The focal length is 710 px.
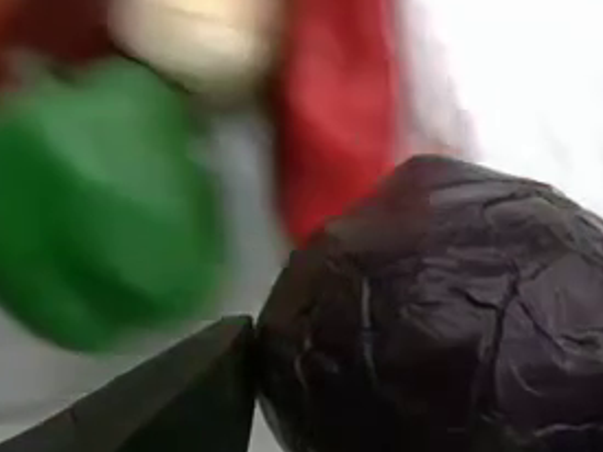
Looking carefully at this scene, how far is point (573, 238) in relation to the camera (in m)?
0.091

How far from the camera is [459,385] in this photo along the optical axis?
0.081m

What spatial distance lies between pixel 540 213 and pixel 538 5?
7.49 inches

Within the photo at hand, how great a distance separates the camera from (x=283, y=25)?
0.657 feet

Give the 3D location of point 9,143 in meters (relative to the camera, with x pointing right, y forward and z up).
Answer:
(-0.071, 0.187, 0.020)

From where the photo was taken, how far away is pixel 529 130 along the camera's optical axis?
257 millimetres

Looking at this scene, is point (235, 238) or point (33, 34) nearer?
point (33, 34)

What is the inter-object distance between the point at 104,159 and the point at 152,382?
0.112 meters

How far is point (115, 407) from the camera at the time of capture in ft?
0.257

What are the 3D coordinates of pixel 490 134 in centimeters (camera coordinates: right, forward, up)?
(7.1, 25.9, 3.4)

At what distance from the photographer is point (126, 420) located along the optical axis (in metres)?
0.075

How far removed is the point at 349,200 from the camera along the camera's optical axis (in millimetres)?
196

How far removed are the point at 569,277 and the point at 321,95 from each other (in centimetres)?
11.5

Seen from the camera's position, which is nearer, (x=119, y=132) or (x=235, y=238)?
(x=119, y=132)

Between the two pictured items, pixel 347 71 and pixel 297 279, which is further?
pixel 347 71

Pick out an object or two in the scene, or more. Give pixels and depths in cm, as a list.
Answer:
- green pepper (86, 205): 18.5 cm

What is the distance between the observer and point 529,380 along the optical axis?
8.1 cm

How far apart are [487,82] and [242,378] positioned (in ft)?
0.632
